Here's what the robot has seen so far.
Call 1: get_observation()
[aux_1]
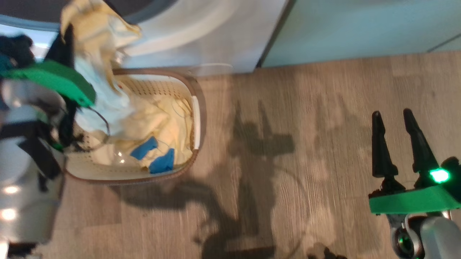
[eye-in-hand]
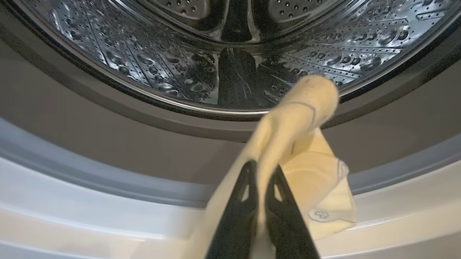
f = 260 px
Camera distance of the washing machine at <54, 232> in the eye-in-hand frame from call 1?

about 20.9 centimeters

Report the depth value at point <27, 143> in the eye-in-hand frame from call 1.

about 14.4 centimeters

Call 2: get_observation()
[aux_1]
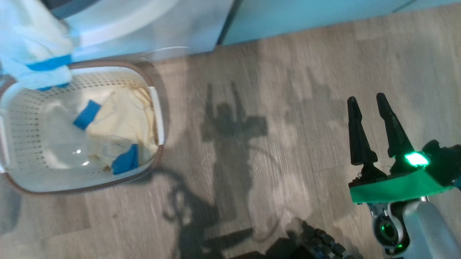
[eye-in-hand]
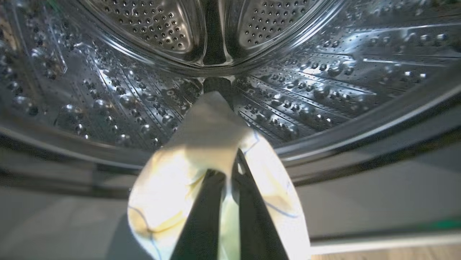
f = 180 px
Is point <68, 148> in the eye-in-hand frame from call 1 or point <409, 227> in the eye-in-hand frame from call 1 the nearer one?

point <68, 148> in the eye-in-hand frame from call 1

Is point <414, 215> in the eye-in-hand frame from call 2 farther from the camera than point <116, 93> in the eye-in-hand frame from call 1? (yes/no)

no

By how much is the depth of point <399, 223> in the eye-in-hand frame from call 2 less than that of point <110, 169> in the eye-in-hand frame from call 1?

5.1 centimeters

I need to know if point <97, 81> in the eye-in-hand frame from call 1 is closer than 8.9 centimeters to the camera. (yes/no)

no

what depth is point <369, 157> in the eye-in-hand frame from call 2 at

about 13.8 centimeters

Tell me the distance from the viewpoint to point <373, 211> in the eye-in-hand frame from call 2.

about 12.6 centimeters

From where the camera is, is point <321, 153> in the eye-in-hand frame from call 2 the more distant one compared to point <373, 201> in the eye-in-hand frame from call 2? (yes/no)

yes

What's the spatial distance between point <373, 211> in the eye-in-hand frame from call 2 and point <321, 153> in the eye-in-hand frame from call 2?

about 5.9 centimeters

